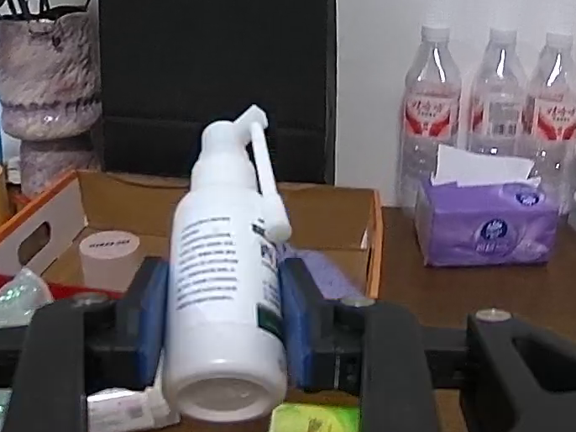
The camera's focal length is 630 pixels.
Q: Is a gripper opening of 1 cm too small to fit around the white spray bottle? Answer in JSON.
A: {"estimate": true}
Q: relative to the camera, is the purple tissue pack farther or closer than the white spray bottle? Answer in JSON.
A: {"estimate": "farther"}
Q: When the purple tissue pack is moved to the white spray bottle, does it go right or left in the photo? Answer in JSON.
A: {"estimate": "left"}
